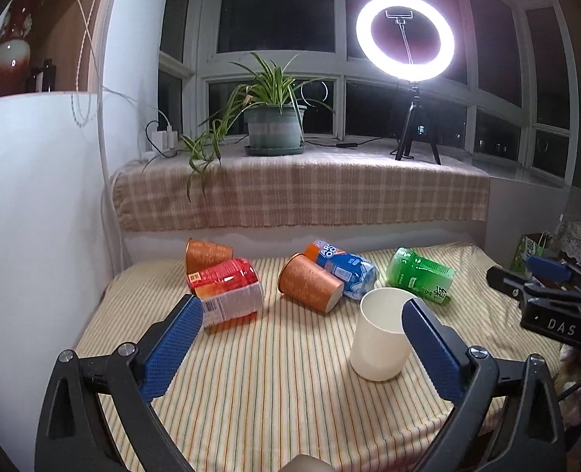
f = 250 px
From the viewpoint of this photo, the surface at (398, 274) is 0.379 metres away.
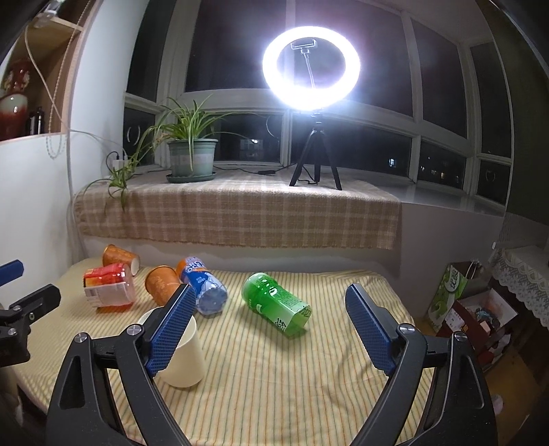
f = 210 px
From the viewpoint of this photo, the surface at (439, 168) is 1.129 metres away.
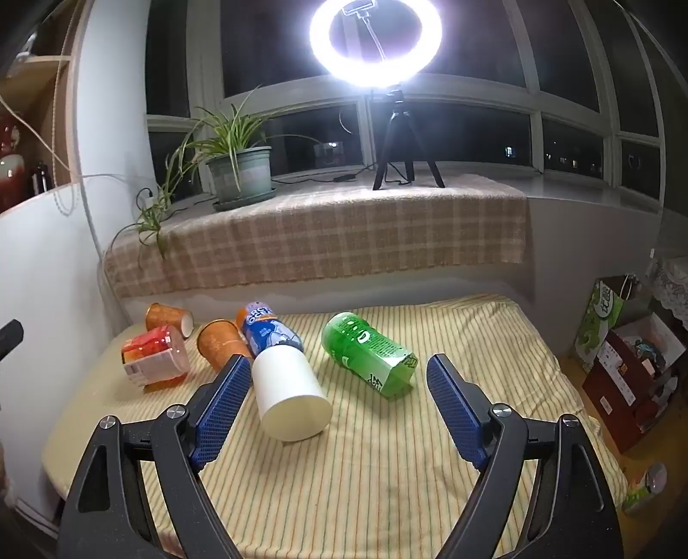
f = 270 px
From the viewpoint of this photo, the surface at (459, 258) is 0.424 metres away.
